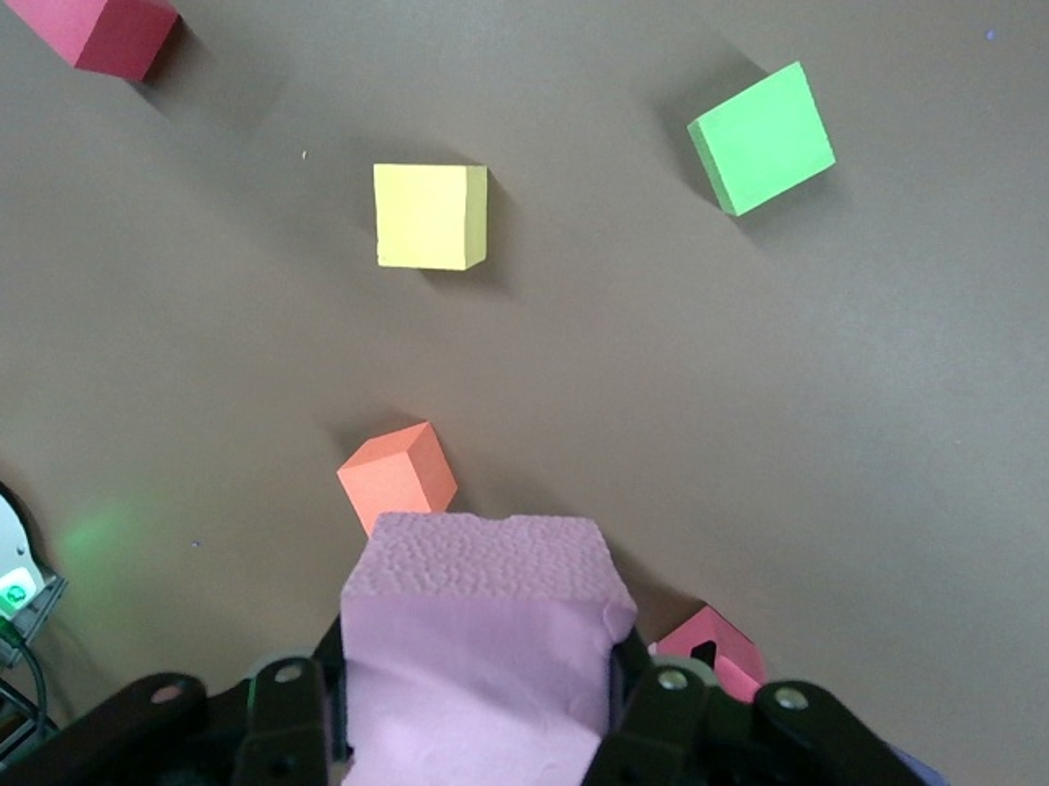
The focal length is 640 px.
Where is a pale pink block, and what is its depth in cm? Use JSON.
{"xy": [479, 629], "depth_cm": 12.1}
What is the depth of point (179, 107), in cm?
46.2
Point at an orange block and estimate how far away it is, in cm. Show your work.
Pixel: (397, 475)
Edges: (346, 494), (446, 462)
Size in the image = √((446 − 346)² + (494 − 462)²) = 105 px
Physical size ≈ 8.1 cm
Distance from the camera = focal length × physical size / size in the image = 640 × 8.1 / 105 = 49.4 cm
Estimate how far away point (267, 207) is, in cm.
47.6
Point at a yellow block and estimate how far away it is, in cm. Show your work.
Pixel: (430, 215)
Edges: (430, 164), (430, 269)
Size in the image = 269 − 164 = 105 px
Physical size ≈ 6.4 cm
Distance from the camera = focal length × physical size / size in the image = 640 × 6.4 / 105 = 39.0 cm
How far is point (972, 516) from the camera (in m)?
0.464
